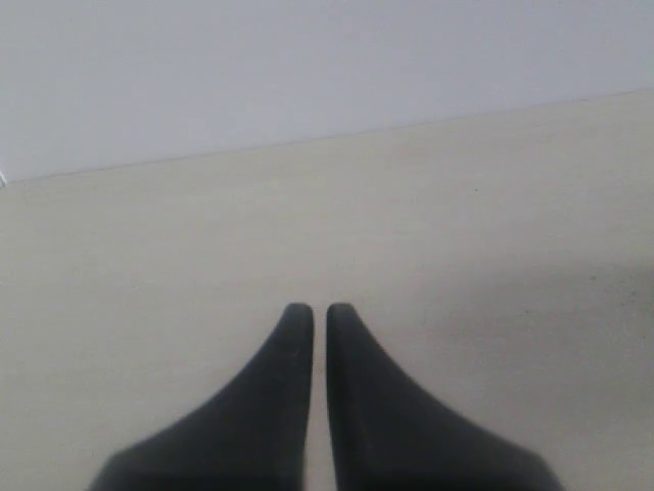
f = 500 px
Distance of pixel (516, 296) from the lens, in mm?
377 mm

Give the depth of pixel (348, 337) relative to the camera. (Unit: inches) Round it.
4 in

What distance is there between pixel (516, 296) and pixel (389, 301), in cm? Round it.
9 cm

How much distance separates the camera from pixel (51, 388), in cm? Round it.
37 cm

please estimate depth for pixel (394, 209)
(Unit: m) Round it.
0.50 m

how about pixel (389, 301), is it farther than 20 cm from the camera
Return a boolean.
True

